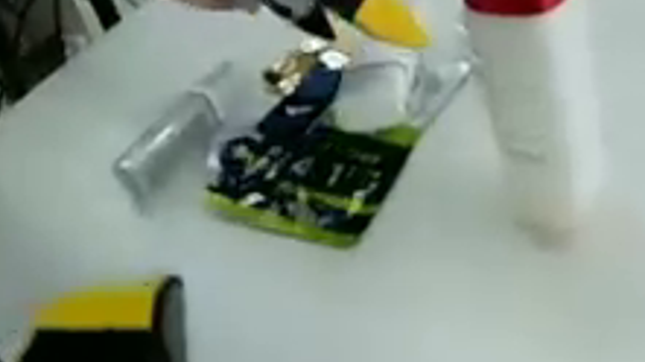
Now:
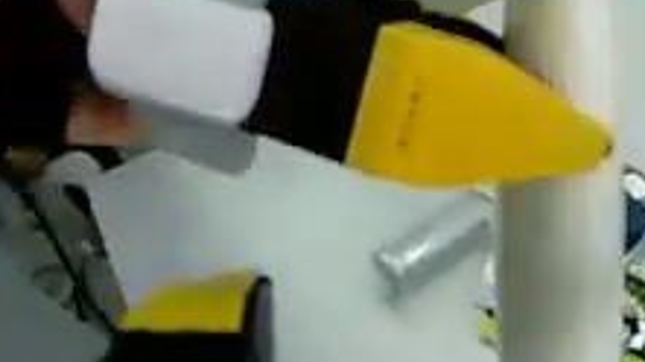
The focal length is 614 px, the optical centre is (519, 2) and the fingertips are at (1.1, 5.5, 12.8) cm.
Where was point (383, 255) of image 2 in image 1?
[121, 164]
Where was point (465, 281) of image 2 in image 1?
[196, 170]
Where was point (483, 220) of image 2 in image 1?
[198, 114]
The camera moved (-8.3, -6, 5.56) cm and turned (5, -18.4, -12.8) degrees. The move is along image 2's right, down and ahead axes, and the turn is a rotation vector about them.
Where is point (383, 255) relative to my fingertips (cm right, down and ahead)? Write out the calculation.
In image 1: (121, 164)
Lens distortion: too large to triangulate
Estimated depth ≈ 32.7 cm
Right of the camera ≈ -7.8 cm
Down from the camera ≈ 14.6 cm
From the fingertips = (right, down, depth) − fingertips = (-7.8, 14.6, 32.7) − (1.1, 5.5, 12.8) = (-8.9, 9.1, 19.9) cm
Between the fingers? no
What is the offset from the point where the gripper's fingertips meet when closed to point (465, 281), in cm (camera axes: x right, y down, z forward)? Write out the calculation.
In image 1: (196, 170)
Lens distortion: too large to triangulate
Estimated depth ≈ 33.6 cm
Right of the camera ≈ -3.2 cm
Down from the camera ≈ 16.5 cm
From the fingertips = (right, down, depth) − fingertips = (-3.2, 16.5, 33.6) − (1.1, 5.5, 12.8) = (-4.3, 11.0, 20.8) cm
Between the fingers? no
